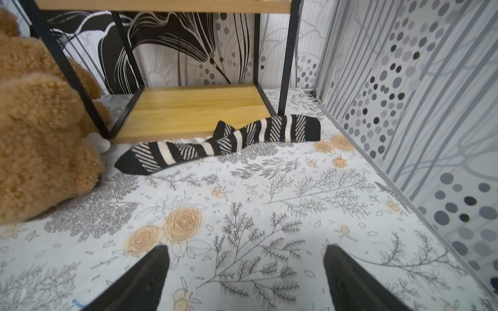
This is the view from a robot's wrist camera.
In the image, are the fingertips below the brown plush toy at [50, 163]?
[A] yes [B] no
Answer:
A
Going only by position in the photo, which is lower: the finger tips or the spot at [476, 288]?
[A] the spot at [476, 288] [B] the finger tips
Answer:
A
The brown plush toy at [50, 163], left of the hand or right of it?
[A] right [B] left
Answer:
B
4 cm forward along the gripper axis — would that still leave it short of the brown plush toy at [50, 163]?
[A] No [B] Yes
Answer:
B
